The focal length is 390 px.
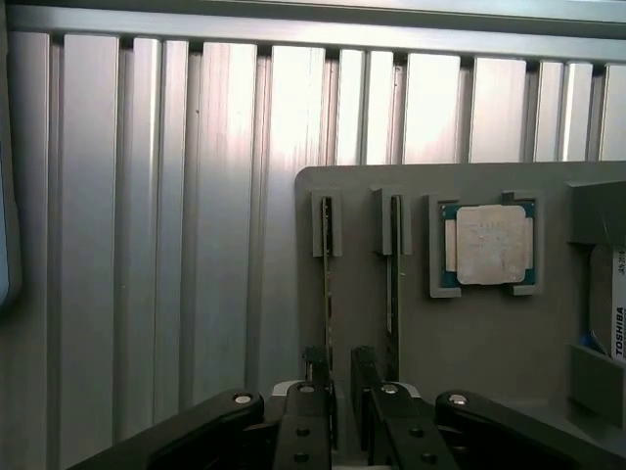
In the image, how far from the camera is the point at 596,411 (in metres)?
0.21

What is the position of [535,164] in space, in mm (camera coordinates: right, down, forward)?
(131, -44, 224)

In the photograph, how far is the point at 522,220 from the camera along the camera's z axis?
210 millimetres

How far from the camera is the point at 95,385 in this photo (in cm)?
23.0

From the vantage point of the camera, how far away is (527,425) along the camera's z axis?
0.09 m

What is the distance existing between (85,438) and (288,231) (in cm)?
17.6

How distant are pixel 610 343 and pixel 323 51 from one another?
8.94 inches

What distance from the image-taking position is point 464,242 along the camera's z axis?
20.9 centimetres

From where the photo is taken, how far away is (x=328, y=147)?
8.96 inches

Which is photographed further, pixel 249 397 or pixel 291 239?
pixel 291 239

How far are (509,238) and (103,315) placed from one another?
0.780 ft

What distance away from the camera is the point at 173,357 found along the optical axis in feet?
0.76

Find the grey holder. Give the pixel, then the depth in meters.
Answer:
(469, 342), 0.225 meters

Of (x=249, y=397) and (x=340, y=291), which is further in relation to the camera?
(x=340, y=291)

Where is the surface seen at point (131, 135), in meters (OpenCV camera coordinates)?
(-0.106, -0.061, 0.224)

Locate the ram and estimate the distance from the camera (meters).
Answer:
(327, 285), 0.207 meters

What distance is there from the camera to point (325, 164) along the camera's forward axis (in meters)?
0.23

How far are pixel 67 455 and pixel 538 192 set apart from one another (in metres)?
0.32

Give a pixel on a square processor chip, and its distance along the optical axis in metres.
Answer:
[488, 246], 0.210 metres

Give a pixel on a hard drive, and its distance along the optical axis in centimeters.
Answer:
(610, 312), 20.3 centimeters

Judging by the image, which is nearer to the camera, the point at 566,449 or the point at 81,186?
the point at 566,449
